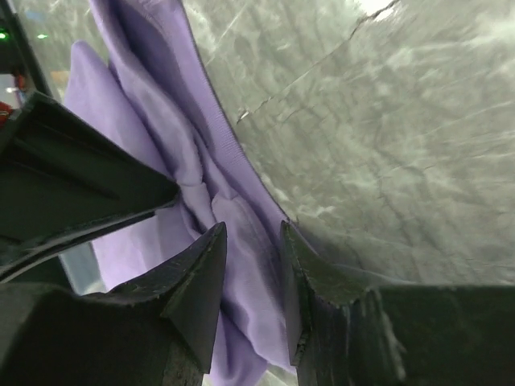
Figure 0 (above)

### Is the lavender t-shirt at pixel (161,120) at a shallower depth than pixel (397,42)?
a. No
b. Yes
a.

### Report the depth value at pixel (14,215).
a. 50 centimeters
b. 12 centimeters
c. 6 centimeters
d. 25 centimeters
b.

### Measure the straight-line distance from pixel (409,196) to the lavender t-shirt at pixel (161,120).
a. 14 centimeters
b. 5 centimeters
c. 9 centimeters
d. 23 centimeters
a.

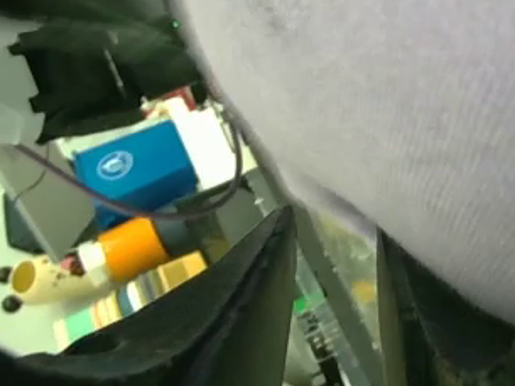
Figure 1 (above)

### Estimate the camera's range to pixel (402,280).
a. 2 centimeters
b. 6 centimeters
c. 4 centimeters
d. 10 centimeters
d.

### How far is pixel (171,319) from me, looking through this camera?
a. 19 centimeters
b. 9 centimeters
b.

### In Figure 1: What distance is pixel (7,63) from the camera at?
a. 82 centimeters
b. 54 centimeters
b.

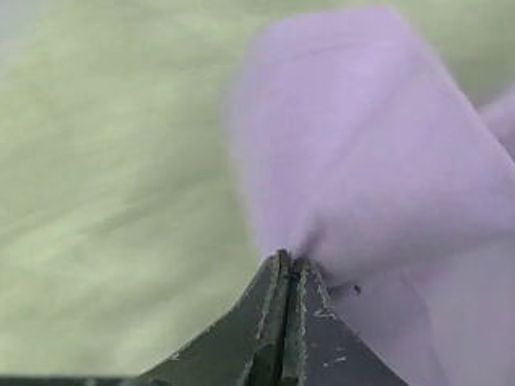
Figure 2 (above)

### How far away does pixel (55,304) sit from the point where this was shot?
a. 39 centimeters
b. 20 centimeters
a.

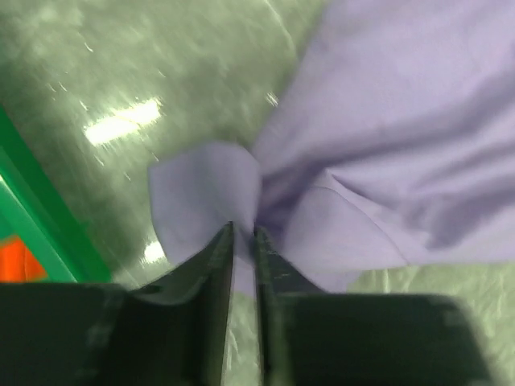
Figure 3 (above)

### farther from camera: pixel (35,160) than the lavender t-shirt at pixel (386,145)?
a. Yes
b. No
b.

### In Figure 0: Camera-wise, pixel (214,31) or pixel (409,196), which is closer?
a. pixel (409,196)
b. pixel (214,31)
a.

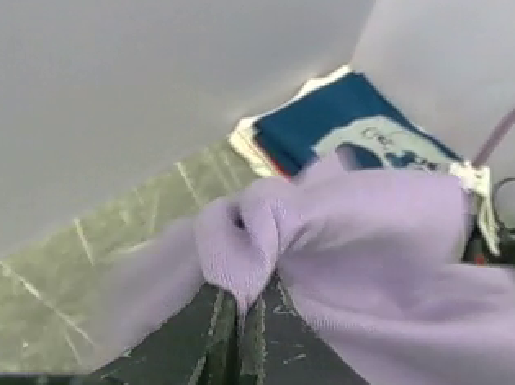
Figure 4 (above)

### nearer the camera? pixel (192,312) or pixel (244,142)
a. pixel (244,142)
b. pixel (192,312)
b.

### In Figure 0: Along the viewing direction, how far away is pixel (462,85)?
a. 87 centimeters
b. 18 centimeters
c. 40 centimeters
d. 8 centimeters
d.

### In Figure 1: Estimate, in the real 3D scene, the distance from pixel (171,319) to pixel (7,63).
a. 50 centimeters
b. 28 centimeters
a.

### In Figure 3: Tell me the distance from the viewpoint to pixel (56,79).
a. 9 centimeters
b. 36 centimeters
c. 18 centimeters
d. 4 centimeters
c.

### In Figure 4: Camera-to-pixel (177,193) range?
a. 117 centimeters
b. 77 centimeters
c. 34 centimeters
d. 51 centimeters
b.

